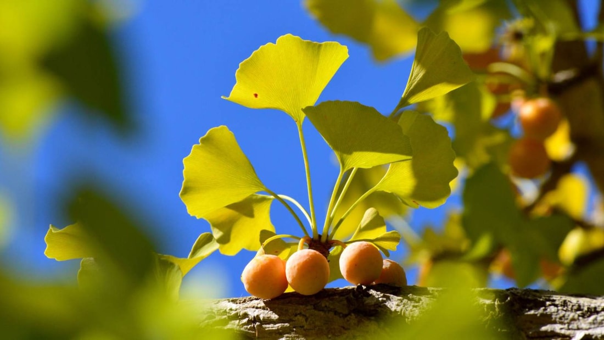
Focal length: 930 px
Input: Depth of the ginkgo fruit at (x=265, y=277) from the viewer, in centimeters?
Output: About 49.3 cm.
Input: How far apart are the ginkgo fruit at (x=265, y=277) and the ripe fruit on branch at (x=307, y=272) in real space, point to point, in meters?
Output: About 0.025 m.
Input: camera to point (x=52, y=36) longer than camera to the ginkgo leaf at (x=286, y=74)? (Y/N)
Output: N.
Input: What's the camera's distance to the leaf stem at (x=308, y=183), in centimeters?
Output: About 54.2 cm.
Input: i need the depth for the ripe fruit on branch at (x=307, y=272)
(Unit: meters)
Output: About 0.483 m.
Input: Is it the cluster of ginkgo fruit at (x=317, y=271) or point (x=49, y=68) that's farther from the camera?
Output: The cluster of ginkgo fruit at (x=317, y=271).
